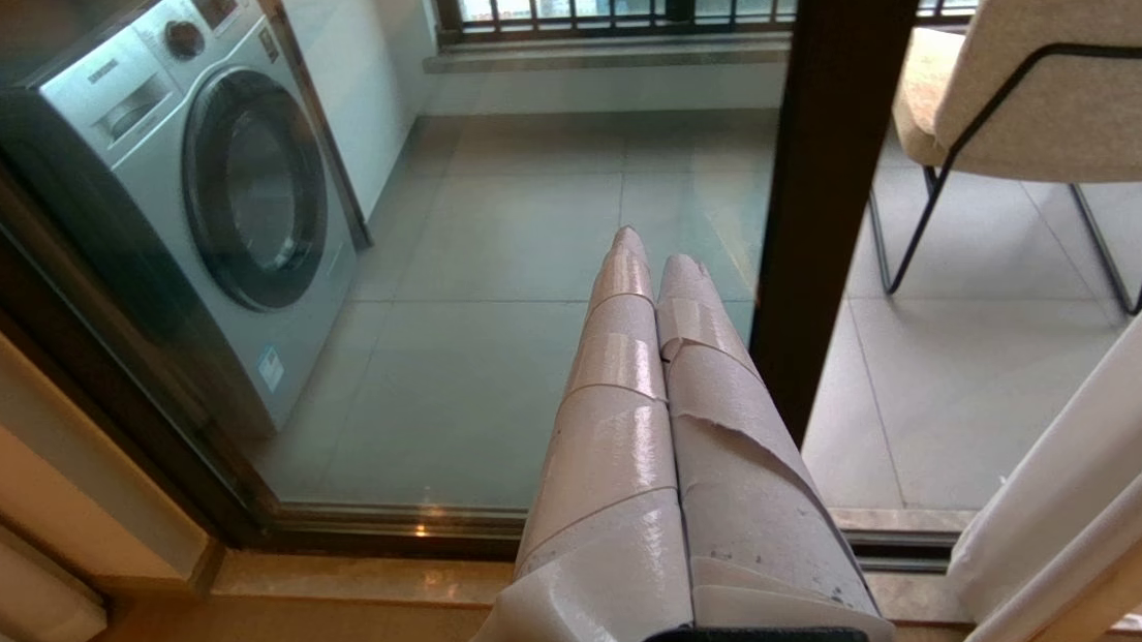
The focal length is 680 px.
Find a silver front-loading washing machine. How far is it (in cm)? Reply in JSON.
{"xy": [156, 130], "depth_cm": 67.9}
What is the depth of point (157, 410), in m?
0.940
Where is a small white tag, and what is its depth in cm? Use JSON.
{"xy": [271, 366], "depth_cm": 93.7}
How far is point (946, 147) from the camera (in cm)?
143.1
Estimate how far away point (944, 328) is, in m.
1.617
